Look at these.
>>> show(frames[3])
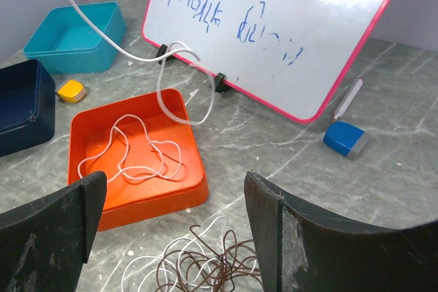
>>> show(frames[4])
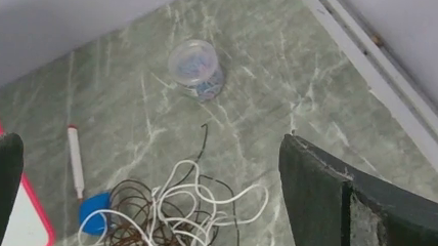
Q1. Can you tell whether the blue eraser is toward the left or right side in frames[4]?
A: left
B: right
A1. A

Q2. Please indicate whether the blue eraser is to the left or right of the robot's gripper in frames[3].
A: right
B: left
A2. A

